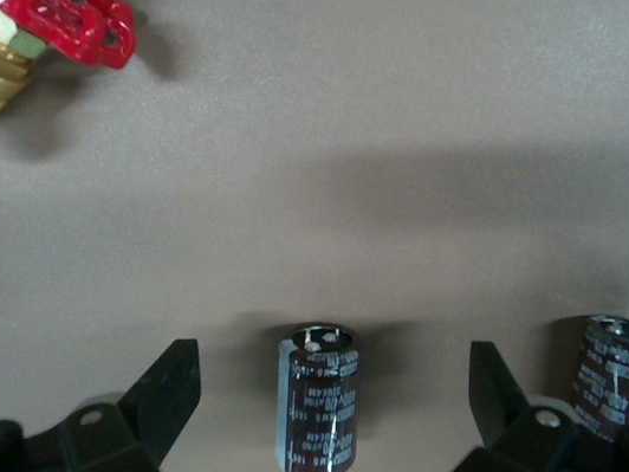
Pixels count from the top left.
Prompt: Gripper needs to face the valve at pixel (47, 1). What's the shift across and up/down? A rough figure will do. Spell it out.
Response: Left eight centimetres, up twelve centimetres.

